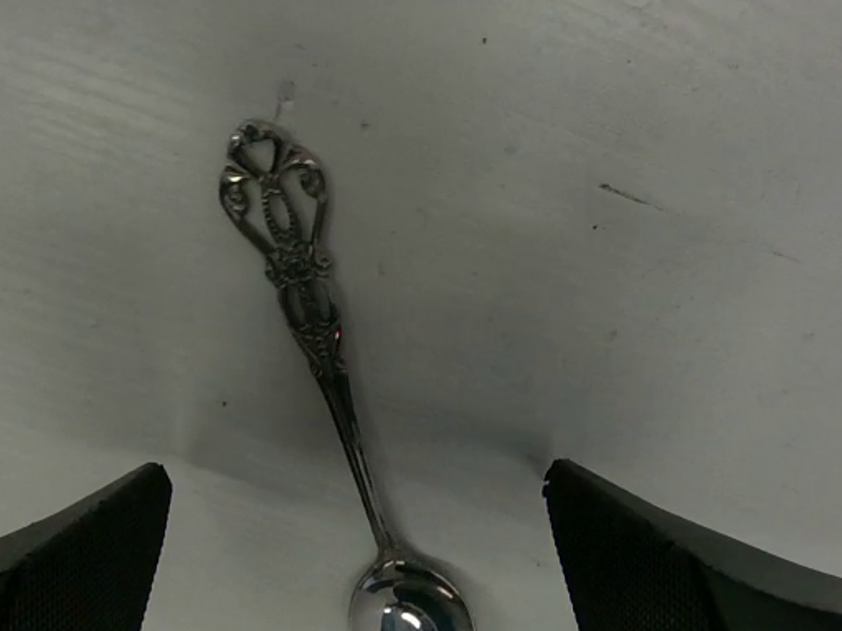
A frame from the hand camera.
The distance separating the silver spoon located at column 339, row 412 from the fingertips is 14 millimetres.
